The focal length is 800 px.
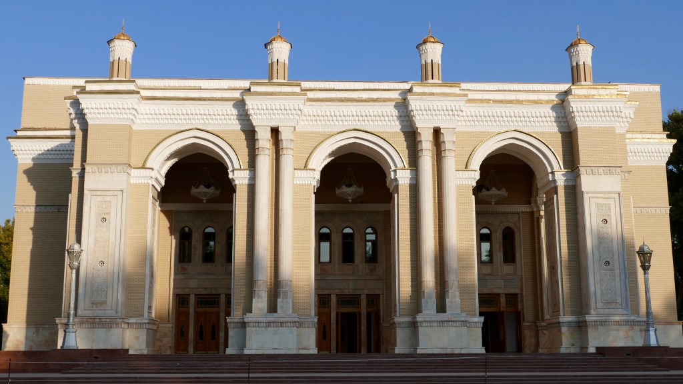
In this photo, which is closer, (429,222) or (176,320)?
(429,222)

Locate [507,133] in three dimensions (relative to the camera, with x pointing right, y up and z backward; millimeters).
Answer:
(5828, 2067, -28172)

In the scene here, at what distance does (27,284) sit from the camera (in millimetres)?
30188

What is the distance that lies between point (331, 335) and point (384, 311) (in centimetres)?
232

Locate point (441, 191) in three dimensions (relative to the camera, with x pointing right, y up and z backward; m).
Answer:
(3.38, 0.01, -27.25)

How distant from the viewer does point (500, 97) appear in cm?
2838

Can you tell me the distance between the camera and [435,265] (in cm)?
2673

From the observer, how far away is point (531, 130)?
92.7 feet

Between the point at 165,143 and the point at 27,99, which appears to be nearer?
the point at 165,143

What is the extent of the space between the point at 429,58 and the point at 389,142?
10.8 feet

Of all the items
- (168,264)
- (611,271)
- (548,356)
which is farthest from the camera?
(168,264)

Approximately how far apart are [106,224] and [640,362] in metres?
16.7

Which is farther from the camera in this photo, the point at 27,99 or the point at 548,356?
the point at 27,99

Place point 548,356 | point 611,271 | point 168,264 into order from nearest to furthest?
point 548,356
point 611,271
point 168,264

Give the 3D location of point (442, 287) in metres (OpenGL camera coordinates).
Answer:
(3.34, -3.14, -26.59)

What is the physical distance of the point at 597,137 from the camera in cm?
2764

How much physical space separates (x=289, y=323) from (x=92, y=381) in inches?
311

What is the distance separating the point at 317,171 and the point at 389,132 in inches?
113

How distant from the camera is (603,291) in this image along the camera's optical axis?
26.4 metres

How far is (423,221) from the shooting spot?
26750mm

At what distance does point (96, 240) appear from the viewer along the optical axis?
26016 mm

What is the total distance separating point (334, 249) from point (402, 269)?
20.4 feet

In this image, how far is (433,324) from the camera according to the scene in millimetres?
25844
